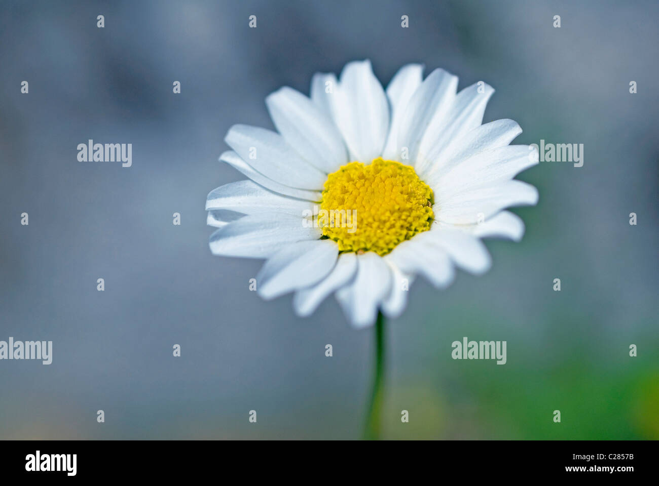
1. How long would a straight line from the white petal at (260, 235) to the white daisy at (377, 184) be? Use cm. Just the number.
1.6
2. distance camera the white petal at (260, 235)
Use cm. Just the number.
8.9
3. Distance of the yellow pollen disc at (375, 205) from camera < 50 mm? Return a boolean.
false
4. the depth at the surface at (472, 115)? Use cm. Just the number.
9.4
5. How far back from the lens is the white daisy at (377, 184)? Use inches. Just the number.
3.7
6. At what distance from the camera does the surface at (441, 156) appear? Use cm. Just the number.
9.5
